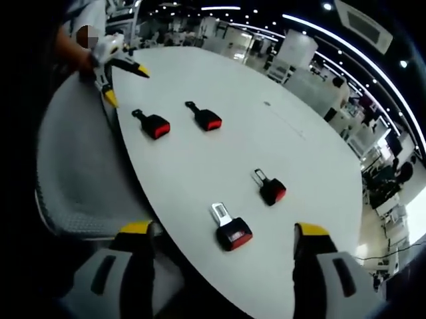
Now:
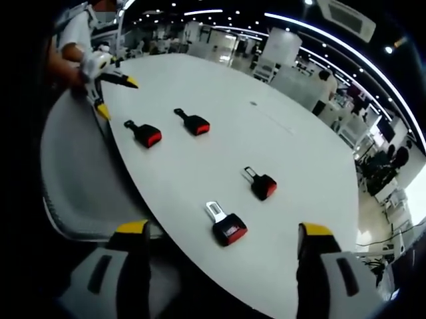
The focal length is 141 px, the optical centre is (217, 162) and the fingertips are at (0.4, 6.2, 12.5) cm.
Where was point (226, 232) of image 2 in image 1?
[230, 237]
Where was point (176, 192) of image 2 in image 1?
[181, 190]
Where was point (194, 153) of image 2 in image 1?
[203, 150]
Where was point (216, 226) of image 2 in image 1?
[221, 230]
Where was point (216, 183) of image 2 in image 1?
[224, 183]
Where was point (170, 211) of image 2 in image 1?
[173, 210]
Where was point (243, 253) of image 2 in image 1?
[246, 260]
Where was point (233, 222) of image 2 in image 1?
[239, 227]
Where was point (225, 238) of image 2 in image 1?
[229, 243]
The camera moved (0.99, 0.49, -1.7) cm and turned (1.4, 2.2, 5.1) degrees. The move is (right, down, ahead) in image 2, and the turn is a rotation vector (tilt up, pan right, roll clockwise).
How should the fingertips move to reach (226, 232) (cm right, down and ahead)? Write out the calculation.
Same point in image 1: (230, 237)
Lens distortion: small
With the camera's turn undone = (230, 237) rotated by (-1.4, -2.2, -5.1) degrees = (232, 240)
Shift in y = 240 − 232 = 8 px, too small to triangulate
Depth by eye ≈ 21.3 cm
Right of the camera ≈ 1.4 cm
Down from the camera ≈ 11.7 cm
Offset = (right, down, depth) − fingertips = (1.4, 11.7, 21.3) − (0.4, 6.2, 12.5) = (1.0, 5.5, 8.8) cm
Is that point where the fingertips would close? no
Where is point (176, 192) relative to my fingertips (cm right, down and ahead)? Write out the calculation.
Same point in image 1: (181, 190)
Lens distortion: small
With the camera's turn undone = (181, 190) rotated by (-1.4, -2.2, -5.1) degrees = (178, 197)
Shift in y = 197 − 192 = 5 px, too small to triangulate
Depth by eye ≈ 26.7 cm
Right of the camera ≈ -8.3 cm
Down from the camera ≈ 5.9 cm
Offset = (right, down, depth) − fingertips = (-8.3, 5.9, 26.7) − (0.4, 6.2, 12.5) = (-8.7, -0.3, 14.2) cm
Is that point where the fingertips would close? no
